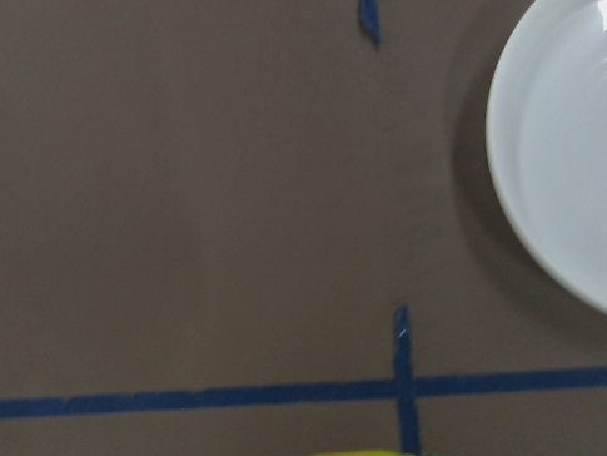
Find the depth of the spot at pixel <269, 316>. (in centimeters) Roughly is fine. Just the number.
28
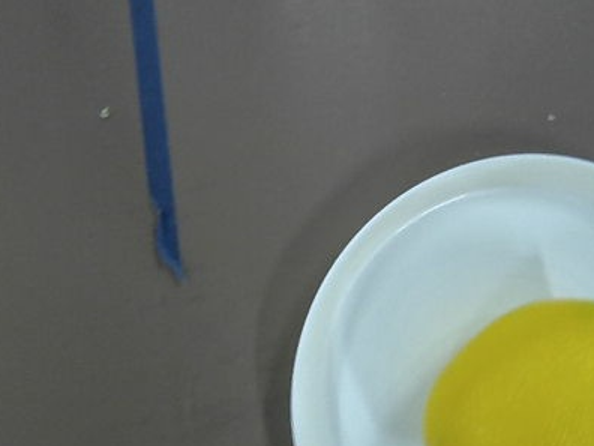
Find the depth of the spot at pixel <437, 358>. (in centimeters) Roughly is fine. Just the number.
28
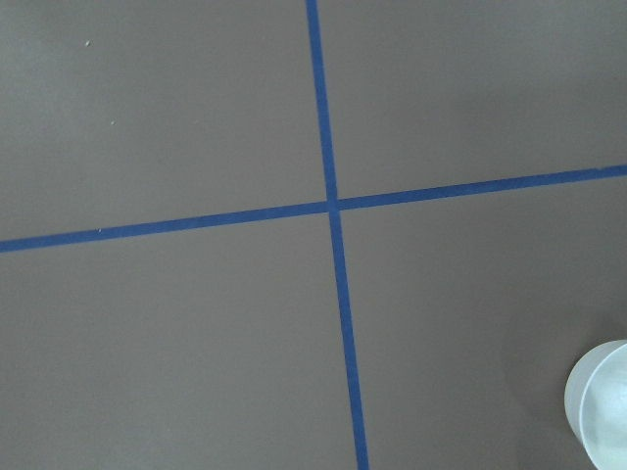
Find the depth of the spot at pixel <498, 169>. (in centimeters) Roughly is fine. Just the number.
40
